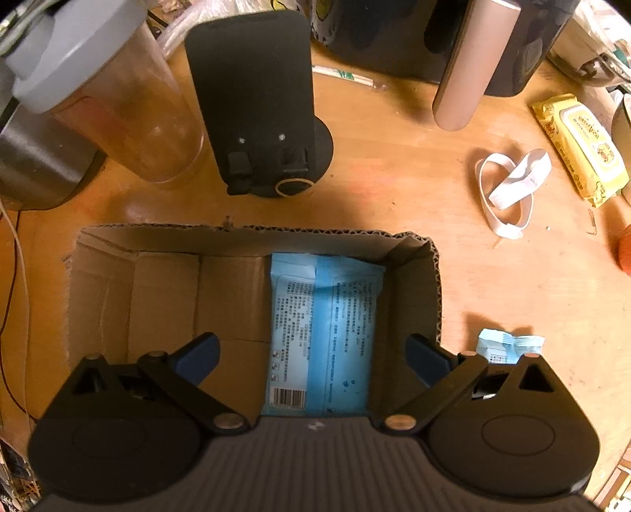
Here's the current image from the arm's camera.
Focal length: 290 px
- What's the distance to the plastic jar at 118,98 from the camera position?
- roughly 0.109 meters
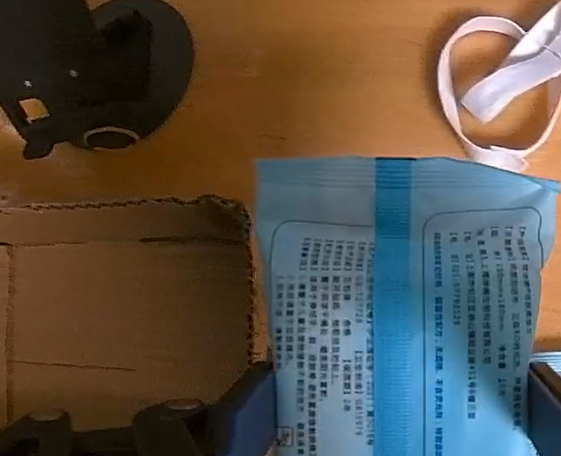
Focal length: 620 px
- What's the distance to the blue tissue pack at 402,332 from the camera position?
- roughly 0.121 meters
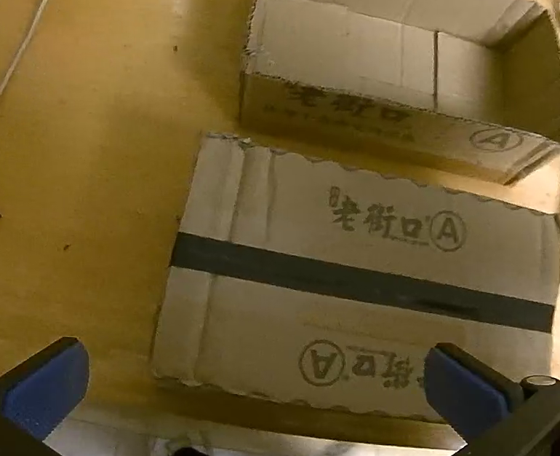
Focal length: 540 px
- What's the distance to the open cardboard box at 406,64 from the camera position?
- roughly 0.398 meters
